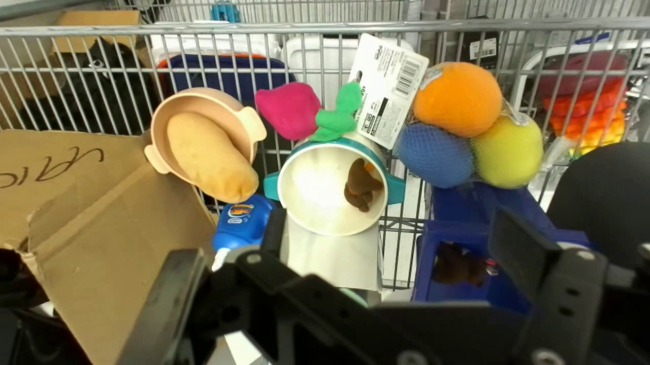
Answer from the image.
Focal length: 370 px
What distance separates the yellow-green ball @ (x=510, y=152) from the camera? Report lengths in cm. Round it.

The depth is 37cm.

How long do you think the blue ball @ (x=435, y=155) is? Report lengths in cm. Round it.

About 8cm, I think.

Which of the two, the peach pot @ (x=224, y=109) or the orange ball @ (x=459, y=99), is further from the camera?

The peach pot.

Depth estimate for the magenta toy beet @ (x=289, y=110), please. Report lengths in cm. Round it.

40cm or so.

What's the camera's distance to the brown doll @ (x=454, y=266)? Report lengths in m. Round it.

Around 0.48m.

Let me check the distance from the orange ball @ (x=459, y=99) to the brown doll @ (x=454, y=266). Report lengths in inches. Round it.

9in

